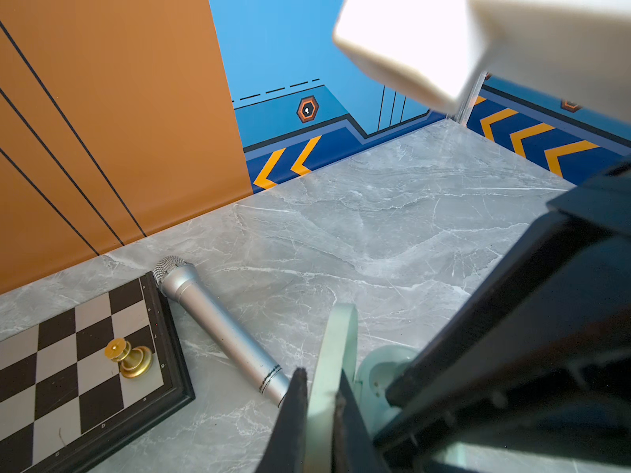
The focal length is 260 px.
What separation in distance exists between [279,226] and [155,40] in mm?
280

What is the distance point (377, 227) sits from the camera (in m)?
0.45

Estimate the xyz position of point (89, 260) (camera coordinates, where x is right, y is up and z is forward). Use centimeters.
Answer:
(-35.1, -3.5, 41.7)

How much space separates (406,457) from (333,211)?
0.41 metres

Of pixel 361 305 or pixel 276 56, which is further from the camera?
pixel 276 56

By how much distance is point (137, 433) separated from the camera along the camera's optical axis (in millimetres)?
270

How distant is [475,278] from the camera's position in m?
0.38

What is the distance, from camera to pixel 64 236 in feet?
1.33

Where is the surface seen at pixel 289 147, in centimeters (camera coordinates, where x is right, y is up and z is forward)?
(-5.2, 16.4, 52.0)

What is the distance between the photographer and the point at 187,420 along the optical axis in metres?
0.28

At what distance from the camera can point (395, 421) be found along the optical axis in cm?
7.7

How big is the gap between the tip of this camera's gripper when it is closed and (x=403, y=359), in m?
0.04

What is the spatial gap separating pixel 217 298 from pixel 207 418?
0.395 feet

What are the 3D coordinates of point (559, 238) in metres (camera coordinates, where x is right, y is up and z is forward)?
(0.066, -0.001, 0.071)

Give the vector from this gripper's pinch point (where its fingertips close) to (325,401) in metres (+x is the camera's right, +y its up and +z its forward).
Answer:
(0.002, 0.005, -0.018)

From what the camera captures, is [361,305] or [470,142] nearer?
[361,305]

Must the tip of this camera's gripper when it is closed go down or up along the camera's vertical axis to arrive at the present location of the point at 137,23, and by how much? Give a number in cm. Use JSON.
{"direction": "up", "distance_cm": 28.0}

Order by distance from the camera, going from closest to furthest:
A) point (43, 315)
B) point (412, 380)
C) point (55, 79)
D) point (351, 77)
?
point (412, 380) → point (55, 79) → point (43, 315) → point (351, 77)

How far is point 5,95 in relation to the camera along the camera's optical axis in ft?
0.94

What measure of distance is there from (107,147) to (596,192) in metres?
0.47

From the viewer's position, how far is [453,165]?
1.836 feet

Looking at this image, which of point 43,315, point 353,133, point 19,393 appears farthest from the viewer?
point 353,133

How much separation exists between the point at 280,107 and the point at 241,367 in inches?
15.12

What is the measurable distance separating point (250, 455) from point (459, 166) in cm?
58.0

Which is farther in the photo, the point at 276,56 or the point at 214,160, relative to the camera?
the point at 214,160

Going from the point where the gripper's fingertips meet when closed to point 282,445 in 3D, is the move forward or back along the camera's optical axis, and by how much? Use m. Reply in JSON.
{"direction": "back", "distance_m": 0.032}

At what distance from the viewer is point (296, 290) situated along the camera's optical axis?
379mm
